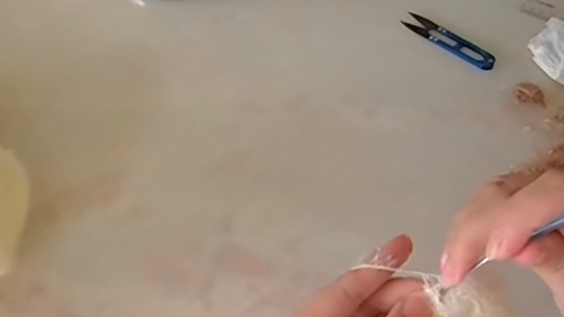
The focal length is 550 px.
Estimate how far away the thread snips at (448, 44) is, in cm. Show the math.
Endpoints: (402, 20), (491, 69)
True size ≈ 10.0 cm
Apparent size = √((491 - 402)² + (69 - 20)²) = 102 px
Distance from the camera = focal length × true size / apparent size = 550 × 10.0 / 102 = 53.9 cm
